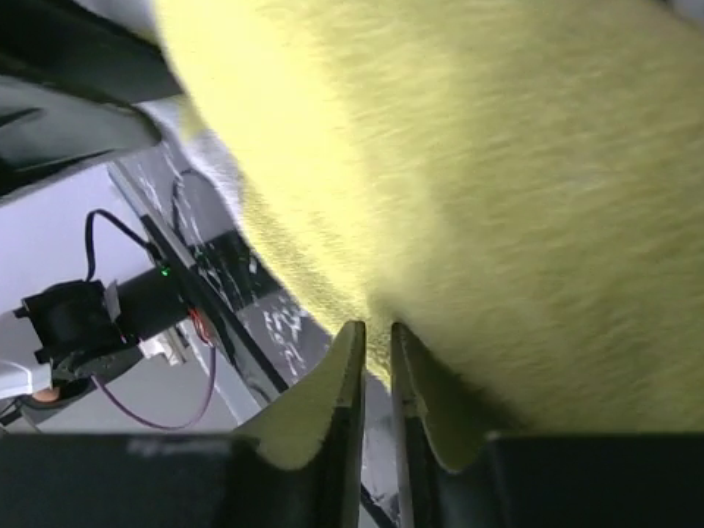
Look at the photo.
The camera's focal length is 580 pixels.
Operator: Looking at this photo, what's the depth of the point at 563,209? Measure in inches. Number only.
Robot: 3.1
Operator: Depth to the point at 79,207, please. Measure in inches. Number only.
Robot: 32.7
Operator: How far apart, point to point, are the point at 640,495 and the point at 423,409? Measure in inches. Number only.
Robot: 2.3
Operator: Compare the depth of the point at 423,409 and the point at 119,49; which is closer to the camera?
Robot: point at 423,409
Operator: nearer the camera? the point at 239,442 or the point at 643,233
Robot: point at 239,442
Operator: Please tell me the depth of the point at 640,495 as seen from the camera. Measure in inches. Number only.
Robot: 1.2
Operator: distance from the point at 239,442 to the point at 643,233? Measure in inches. Number only.
Robot: 2.2
